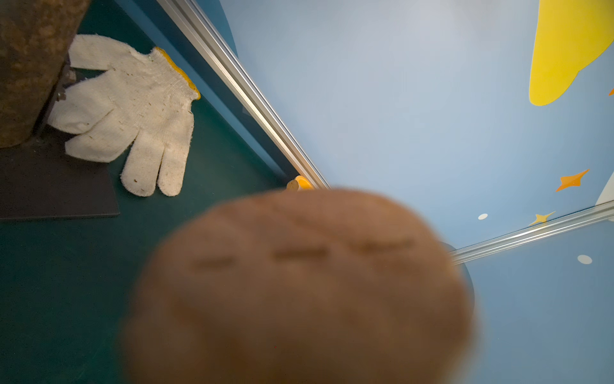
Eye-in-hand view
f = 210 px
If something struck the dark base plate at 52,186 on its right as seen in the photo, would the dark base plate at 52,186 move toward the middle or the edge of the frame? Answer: the edge
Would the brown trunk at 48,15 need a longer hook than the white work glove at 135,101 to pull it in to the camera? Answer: no
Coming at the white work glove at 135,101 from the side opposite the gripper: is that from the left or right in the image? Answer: left
